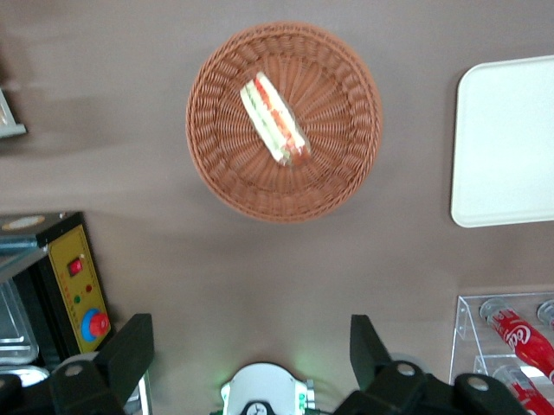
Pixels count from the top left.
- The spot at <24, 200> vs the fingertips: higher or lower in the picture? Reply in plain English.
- The spot at <24, 200> is higher in the picture.
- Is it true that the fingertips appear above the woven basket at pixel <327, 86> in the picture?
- No.
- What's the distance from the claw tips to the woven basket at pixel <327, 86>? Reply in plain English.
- The separation between the fingertips and the woven basket at pixel <327, 86> measures 438 mm.
